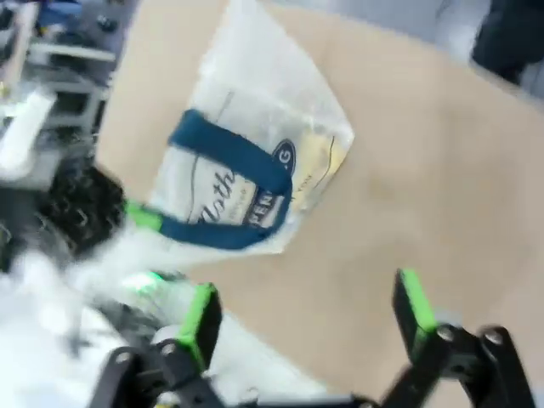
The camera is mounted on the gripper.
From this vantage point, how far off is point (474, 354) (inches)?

The depth is 3.1 in.

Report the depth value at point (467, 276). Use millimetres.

385 mm, roughly.

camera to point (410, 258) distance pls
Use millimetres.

Approximately 431 mm.

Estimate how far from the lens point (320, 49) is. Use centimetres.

Around 46.1 cm.

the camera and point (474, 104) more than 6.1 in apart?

yes

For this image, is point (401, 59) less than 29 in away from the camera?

yes

